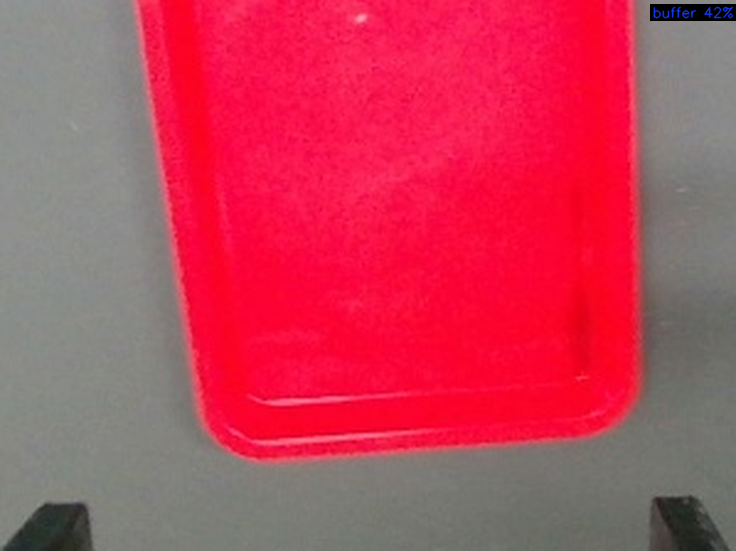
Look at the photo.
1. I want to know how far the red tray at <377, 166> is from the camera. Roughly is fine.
approximately 0.56 meters
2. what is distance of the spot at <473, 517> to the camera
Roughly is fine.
approximately 0.64 meters
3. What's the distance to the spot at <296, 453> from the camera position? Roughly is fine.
approximately 0.60 meters
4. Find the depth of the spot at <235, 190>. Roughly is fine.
approximately 0.57 meters
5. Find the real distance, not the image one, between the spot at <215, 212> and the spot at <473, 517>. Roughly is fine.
approximately 0.26 meters
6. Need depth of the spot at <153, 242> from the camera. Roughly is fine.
approximately 0.59 meters
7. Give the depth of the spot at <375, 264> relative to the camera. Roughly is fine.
approximately 0.59 meters
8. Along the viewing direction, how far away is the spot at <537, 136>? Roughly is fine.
approximately 0.55 meters
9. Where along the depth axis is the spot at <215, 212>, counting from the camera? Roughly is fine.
approximately 0.58 meters
